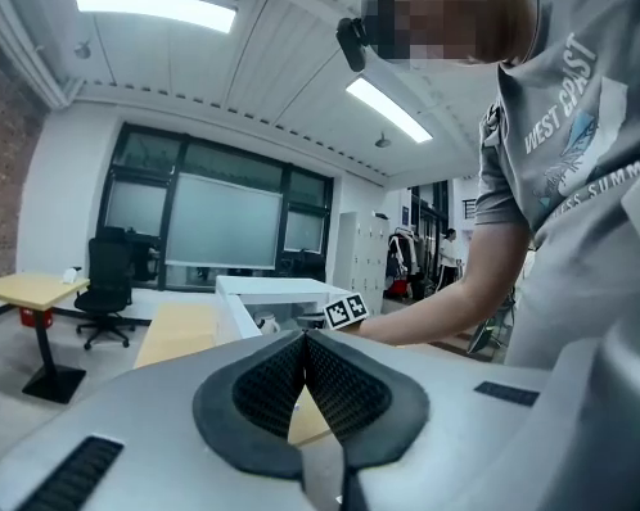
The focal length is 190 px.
<question>distance from camera to the surface at column 192, row 91 in centimeters?</question>
<answer>160 centimeters</answer>
<question>Which is closer to where the photo was taken from, the surface at column 280, row 159 or the surface at column 177, row 111?</question>
<answer>The surface at column 177, row 111</answer>
<question>Distance of the surface at column 284, row 243 from the lens in centimeters?</question>
<answer>324 centimeters</answer>
<question>For this photo, is the surface at column 144, row 184 or the surface at column 321, row 148 closer to the camera?</question>
<answer>The surface at column 144, row 184</answer>
<question>Could you estimate how far the surface at column 129, row 202 is from the camera in centimeters?</question>
<answer>184 centimeters</answer>
